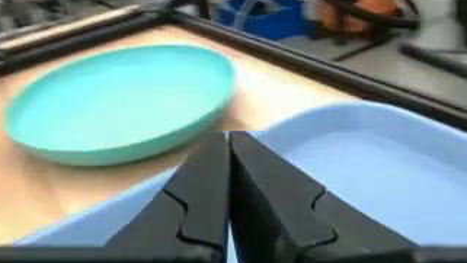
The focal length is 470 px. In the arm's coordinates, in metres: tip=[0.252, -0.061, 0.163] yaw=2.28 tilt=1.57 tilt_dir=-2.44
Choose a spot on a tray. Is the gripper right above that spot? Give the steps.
Tray: at (409, 185)
Where the gripper would land: below the picture
Error right in the picture ≈ 0.128 m
Error up in the picture ≈ 0.183 m
Picture right, in the arm's axes = (cos(yaw), sin(yaw)) = (cos(2.28), sin(2.28)) = (-0.651, 0.759)
Picture up, in the arm's axes = (-sin(yaw), cos(yaw)) = (-0.759, -0.651)
Move = error right × picture right + error up × picture up = 0.128 × (-0.651, 0.759) + 0.183 × (-0.759, -0.651) = (-0.222, -0.022) m
Goal = tip + move = (0.252, -0.061) + (-0.222, -0.022) = (0.030, -0.083) m
Length of the move = √((-0.222)² + (-0.022)²) = 0.223 m
Lined up (within 0.02 m)? 0.223 ≥ 0.02, so no
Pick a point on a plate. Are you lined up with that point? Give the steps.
Plate: at (125, 100)
Where the gripper would land: below the picture
Error right in the picture ≈ -0.098 m
Error up in the picture ≈ 0.403 m
Picture right, in the arm's axes = (cos(yaw), sin(yaw)) = (cos(2.28), sin(2.28)) = (-0.651, 0.759)
Picture up, in the arm's axes = (-sin(yaw), cos(yaw)) = (-0.759, -0.651)
Move = error right × picture right + error up × picture up = -0.098 × (-0.651, 0.759) + 0.403 × (-0.759, -0.651) = (-0.242, -0.337) m
Goal = tip + move = (0.252, -0.061) + (-0.242, -0.337) = (0.010, -0.398) m
Length of the move = √((-0.242)² + (-0.337)²) = 0.415 m
Lined up (within 0.02 m)? 0.415 ≥ 0.02, so no
